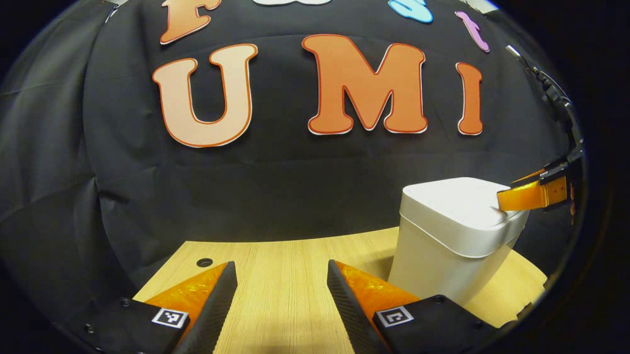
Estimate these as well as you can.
Comparing the surface at (150, 119) with the wooden table seen at (282, 325), the nearer to the camera is the wooden table seen at (282, 325).
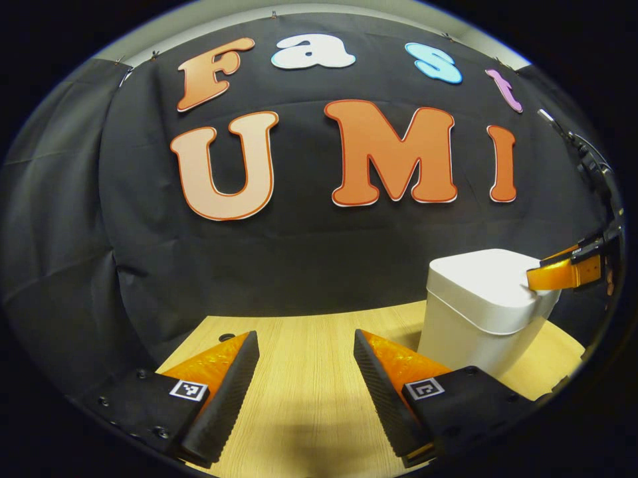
Comparing the surface at (270, 269) with the worktop seen at (306, 392), the nearer to the camera is the worktop seen at (306, 392).
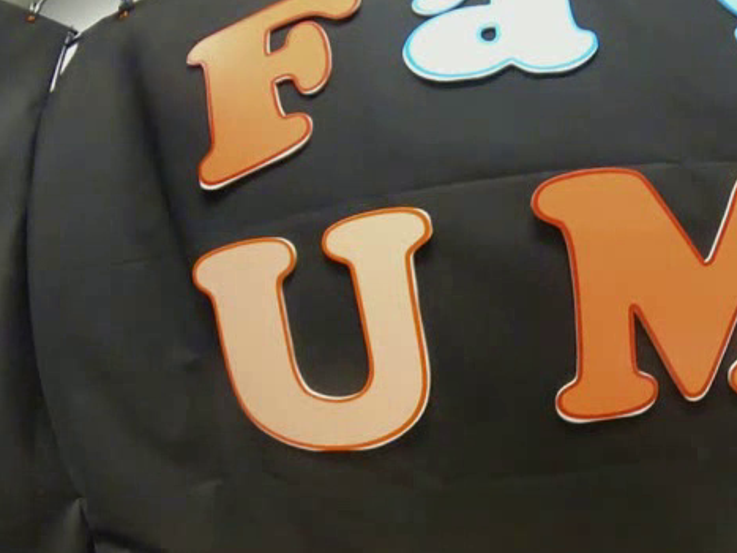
Comparing the surface at (549, 187) with the surface at (134, 362), the nearer to the camera is the surface at (549, 187).
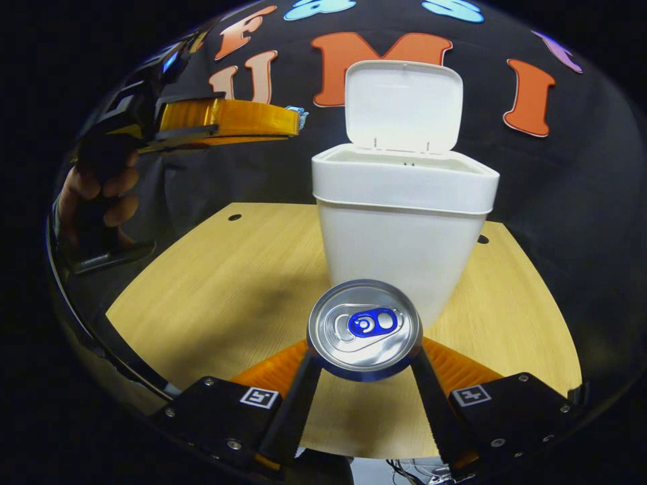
Comparing the pop can seen at (364, 326) with the round wooden table seen at (220, 283), the nearer to the camera is the pop can.
